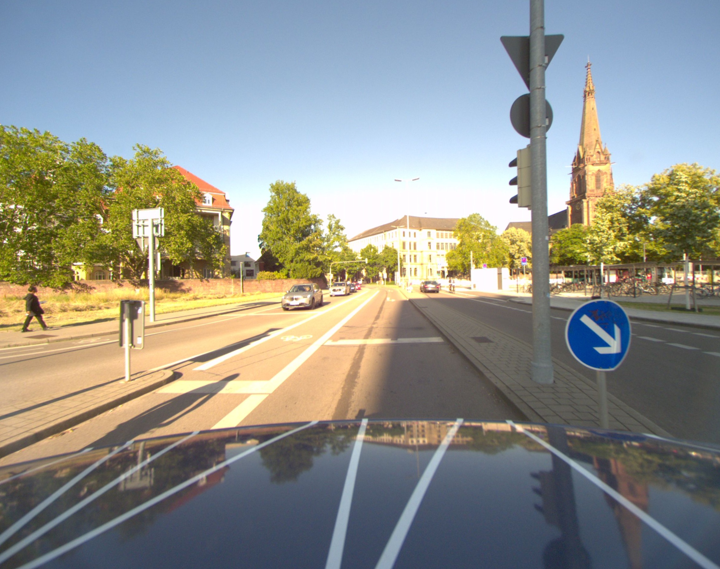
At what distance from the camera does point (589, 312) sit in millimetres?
12274

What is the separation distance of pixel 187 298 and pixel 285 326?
18.3m

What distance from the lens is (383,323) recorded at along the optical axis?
1096cm

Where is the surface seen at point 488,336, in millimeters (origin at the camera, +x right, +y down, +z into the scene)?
(3256, 1310, 7060)

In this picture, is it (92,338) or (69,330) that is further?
(69,330)

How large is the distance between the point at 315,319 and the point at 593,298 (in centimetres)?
2157

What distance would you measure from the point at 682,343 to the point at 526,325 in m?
3.50

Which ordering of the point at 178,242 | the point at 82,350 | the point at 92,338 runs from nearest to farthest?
the point at 82,350 < the point at 92,338 < the point at 178,242

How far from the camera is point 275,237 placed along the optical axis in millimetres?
58606

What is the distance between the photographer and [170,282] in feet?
122

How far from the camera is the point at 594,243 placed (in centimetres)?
1787

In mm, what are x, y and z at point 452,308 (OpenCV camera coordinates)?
(4953, 1288, 14913)

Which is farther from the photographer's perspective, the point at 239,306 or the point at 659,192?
the point at 659,192

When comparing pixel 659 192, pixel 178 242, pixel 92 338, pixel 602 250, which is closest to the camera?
pixel 92 338

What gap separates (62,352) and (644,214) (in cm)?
8109

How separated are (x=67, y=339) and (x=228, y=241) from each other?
45708 millimetres

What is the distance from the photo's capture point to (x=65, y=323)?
1272cm

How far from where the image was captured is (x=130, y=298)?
22.7m

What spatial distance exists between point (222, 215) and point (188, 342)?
4877 centimetres

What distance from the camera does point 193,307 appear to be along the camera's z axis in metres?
18.8

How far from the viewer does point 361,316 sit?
12924 millimetres

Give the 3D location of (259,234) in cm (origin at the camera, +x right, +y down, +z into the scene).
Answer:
(-2719, -1346, 7619)
